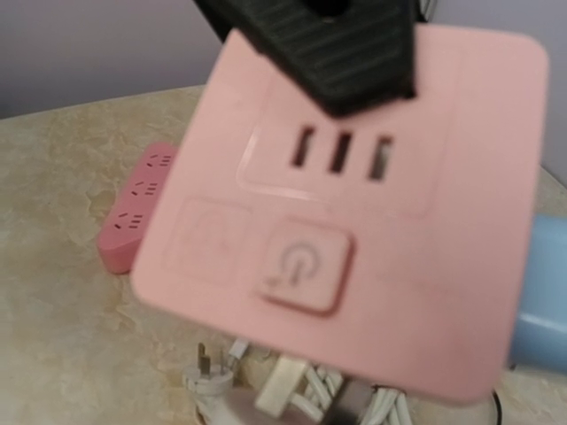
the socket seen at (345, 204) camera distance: 6.3 centimeters
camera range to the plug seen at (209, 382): 27.7 centimeters
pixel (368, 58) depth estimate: 6.2 centimeters
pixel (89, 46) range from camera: 52.8 centimeters
